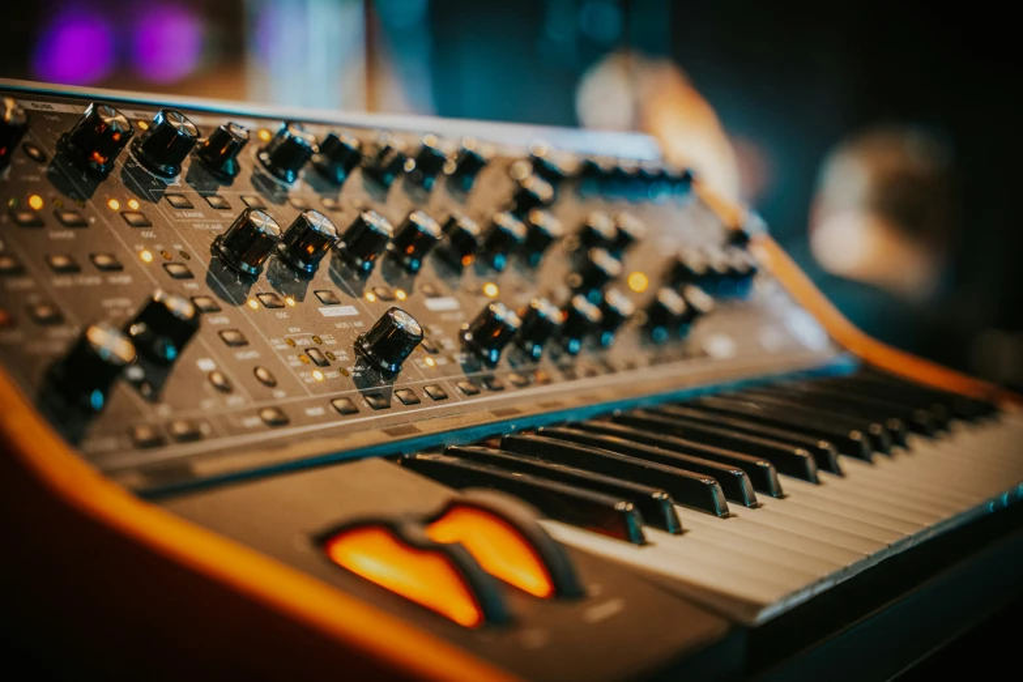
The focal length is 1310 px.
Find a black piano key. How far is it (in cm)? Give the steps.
Location: (538, 494)
Opposite edges: (403, 457), (640, 525)
Size in pixels = √((640 − 403)² + (525 − 457)²) = 247 px
Actual size ≈ 7.4 cm
Distance from the camera = focal length × actual size ÷ size in pixels = 1310 × 7.4 ÷ 247 = 39.2 cm
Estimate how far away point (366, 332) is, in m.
0.442
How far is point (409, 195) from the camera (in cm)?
52.2
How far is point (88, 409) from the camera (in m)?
0.353
